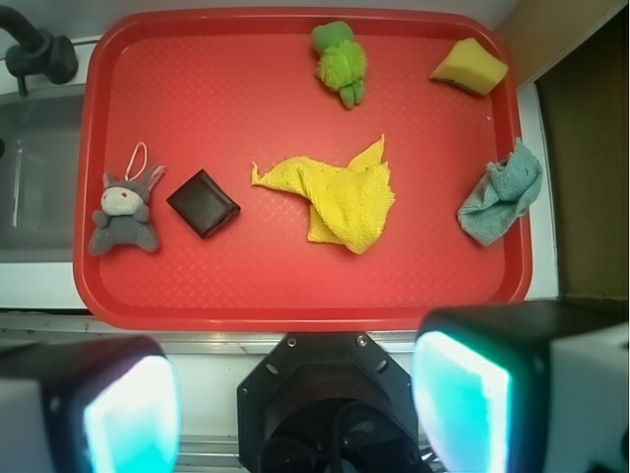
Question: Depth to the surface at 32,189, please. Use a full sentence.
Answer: In this image, the depth of the surface at 32,189 is roughly 337 mm.

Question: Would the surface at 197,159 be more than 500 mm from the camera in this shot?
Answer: no

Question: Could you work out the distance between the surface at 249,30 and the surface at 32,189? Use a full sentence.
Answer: The surface at 249,30 and the surface at 32,189 sit about 295 mm from each other.

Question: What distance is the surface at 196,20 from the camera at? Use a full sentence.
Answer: The surface at 196,20 lies at roughly 329 mm from the camera.

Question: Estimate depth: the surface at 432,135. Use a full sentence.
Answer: In camera coordinates, the surface at 432,135 has a depth of 339 mm.

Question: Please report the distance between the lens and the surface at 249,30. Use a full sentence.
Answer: The distance between the lens and the surface at 249,30 is 342 mm.

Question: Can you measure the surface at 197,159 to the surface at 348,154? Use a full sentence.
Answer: The distance separating the surface at 197,159 and the surface at 348,154 is roughly 156 mm.

